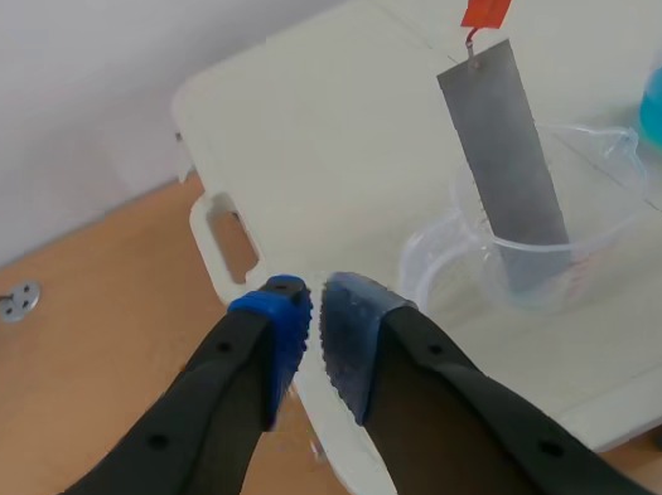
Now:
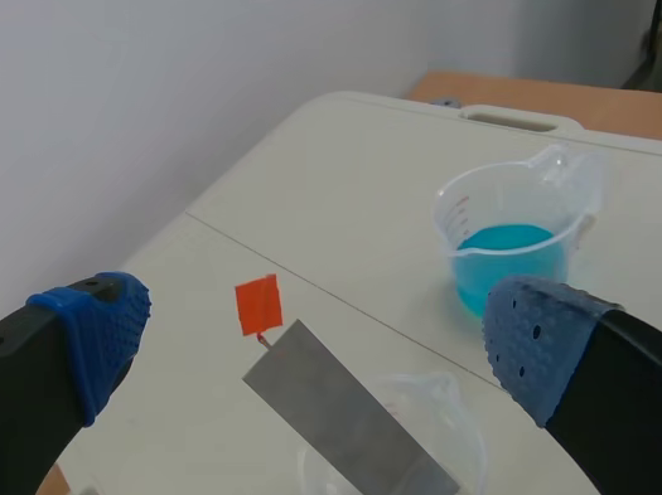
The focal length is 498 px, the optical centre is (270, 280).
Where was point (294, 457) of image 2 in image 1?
[419, 211]
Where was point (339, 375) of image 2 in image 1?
[519, 110]
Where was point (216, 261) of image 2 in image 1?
[384, 42]
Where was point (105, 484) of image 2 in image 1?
[237, 193]
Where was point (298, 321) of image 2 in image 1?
[506, 41]
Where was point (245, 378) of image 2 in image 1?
[438, 77]
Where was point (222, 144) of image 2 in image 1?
out of view
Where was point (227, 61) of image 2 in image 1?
out of view
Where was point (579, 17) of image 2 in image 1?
out of view
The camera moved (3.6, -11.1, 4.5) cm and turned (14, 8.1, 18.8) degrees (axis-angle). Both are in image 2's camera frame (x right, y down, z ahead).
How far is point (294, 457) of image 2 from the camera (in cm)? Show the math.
Match in image 1: (419, 211)
Lens distortion: small
With the camera's turn undone = (419, 211) rotated by (-14, -8.1, -18.8) degrees = (335, 300)
Shift in y = 300 - 457 = -157 px
Pixels from centre = 300 - 280 = 20 px
Depth = (focal length * move down - pixels from centre * move ahead) / shift = (498 * (-11.1) - 20 * 4.5) / (-157) = (-5527.8 - 90) / (-157) = -5617.8 / (-157) = 35.8 cm
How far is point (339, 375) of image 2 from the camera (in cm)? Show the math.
Match in image 1: (519, 110)
Lens distortion: small
With the camera's turn undone = (519, 110) rotated by (-14, -8.1, -18.8) degrees = (384, 189)
Shift in y = 189 - 375 = -186 px
Pixels from centre = 189 - 280 = -91 px
Depth = (focal length * move down - pixels from centre * move ahead) / shift = (498 * (-11.1) - (-91) * 4.5) / (-186) = (-5527.8 - (-409.5)) / (-186) = -5118.3 / (-186) = 27.5 cm
